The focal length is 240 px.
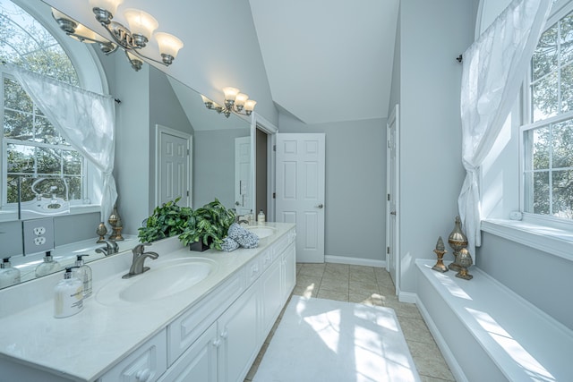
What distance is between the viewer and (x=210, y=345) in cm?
103

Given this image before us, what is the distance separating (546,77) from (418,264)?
5.73 ft

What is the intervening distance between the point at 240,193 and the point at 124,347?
1869mm

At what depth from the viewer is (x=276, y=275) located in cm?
196

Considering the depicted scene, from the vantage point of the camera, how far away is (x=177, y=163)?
1.60 m

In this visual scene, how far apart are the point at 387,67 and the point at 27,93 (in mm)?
3245

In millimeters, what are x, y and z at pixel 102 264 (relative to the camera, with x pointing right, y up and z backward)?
(-842, -336, -1077)

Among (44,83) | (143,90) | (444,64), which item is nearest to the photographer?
(44,83)

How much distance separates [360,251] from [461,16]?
2954 mm

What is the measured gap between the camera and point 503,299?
63.4 inches

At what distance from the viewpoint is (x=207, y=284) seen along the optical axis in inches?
40.7

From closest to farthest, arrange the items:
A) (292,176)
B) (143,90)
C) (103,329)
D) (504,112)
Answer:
(103,329) → (143,90) → (504,112) → (292,176)

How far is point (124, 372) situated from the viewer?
64cm

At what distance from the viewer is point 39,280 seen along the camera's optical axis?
85 centimetres

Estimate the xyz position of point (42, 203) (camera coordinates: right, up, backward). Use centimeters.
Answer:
(-92, -5, -89)

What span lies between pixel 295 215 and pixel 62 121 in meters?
2.93

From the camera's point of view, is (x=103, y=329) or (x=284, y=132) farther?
(x=284, y=132)

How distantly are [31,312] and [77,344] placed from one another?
12.8 inches

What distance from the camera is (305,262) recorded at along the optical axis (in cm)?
362

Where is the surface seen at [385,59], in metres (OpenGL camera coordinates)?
(1.21, 1.61, -2.87)

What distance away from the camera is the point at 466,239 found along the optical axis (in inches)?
81.4

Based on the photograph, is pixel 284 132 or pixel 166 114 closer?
pixel 166 114
